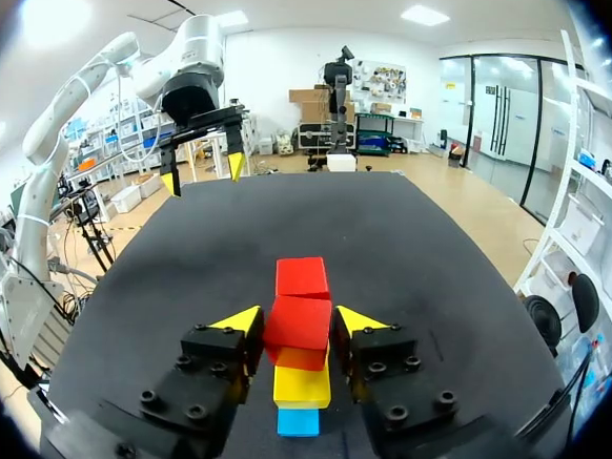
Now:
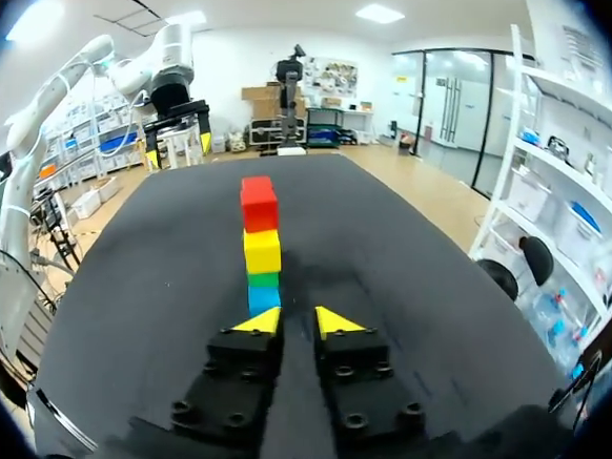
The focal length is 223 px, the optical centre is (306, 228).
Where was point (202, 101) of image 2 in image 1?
[232, 108]
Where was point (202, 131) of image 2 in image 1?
[230, 150]
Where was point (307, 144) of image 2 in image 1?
[357, 150]
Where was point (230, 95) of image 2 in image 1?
[277, 96]
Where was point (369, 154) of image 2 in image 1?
[419, 164]
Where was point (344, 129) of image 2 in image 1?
[394, 137]
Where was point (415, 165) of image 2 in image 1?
[465, 178]
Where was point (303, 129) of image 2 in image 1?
[353, 135]
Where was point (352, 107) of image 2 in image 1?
[402, 114]
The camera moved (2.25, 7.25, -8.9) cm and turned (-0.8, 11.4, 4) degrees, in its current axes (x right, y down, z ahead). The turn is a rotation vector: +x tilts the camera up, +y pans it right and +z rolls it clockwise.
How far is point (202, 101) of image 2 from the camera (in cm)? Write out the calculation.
Match in image 1: (232, 108)
Lens distortion: too large to triangulate
Depth ≈ 32.7 cm
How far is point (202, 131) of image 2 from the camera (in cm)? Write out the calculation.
Match in image 1: (230, 150)
Lens distortion: too large to triangulate
Depth ≈ 33.8 cm
